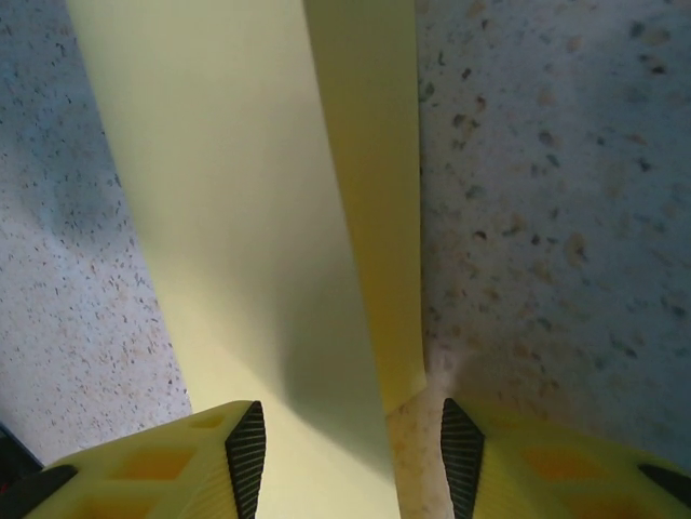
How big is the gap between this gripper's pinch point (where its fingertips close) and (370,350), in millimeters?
18

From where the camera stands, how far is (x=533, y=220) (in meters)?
0.075

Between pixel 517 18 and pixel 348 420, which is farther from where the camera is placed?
pixel 348 420

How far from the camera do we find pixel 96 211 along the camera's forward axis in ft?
0.522

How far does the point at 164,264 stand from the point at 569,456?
4.77 inches

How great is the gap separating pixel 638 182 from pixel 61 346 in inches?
10.32

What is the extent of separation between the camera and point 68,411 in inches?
9.94

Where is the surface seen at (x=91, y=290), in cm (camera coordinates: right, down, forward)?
(-11.2, 1.2, 18.4)

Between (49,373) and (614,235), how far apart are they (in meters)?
0.296

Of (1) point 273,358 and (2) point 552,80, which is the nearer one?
(2) point 552,80

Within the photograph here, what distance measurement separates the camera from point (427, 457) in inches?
4.22

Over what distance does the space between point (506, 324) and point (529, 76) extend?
0.046m

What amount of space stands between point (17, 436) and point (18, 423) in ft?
0.087

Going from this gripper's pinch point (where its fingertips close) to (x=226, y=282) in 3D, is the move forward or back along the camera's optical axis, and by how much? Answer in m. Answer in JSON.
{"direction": "forward", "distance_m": 0.019}

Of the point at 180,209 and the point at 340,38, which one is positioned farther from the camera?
the point at 180,209

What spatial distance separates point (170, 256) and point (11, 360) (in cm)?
24.6

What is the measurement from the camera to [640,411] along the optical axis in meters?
0.076

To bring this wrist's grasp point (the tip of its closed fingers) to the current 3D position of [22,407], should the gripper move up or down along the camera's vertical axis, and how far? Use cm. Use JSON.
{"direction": "down", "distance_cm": 7.1}

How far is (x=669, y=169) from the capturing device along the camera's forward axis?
0.205 feet

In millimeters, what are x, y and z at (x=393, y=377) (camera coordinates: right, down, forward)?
(10, 25, 93)

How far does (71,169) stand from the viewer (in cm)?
16.0

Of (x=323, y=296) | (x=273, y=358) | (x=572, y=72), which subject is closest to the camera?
(x=572, y=72)

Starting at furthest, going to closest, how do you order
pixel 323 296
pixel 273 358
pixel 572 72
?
1. pixel 273 358
2. pixel 323 296
3. pixel 572 72

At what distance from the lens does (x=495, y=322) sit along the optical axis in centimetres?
8.6

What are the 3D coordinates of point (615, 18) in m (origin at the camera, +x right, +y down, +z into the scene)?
(0.039, -0.035, 0.060)

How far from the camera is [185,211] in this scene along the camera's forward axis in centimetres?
11.4

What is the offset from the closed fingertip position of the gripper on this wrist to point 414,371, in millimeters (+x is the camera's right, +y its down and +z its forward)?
(14, -10, 4)
